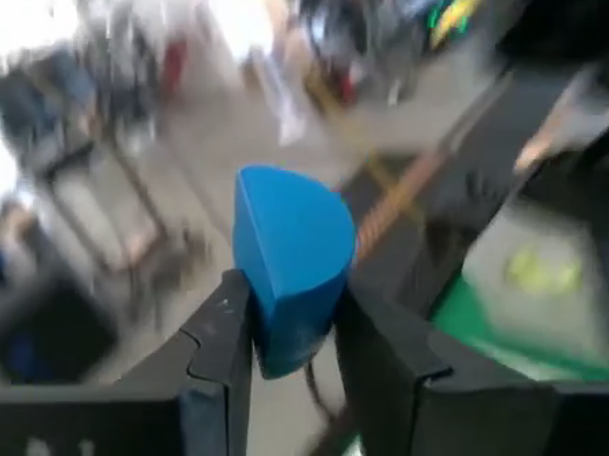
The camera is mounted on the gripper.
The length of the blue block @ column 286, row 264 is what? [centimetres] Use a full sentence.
The true length of the blue block @ column 286, row 264, not its pixel size, is 4.4 cm.

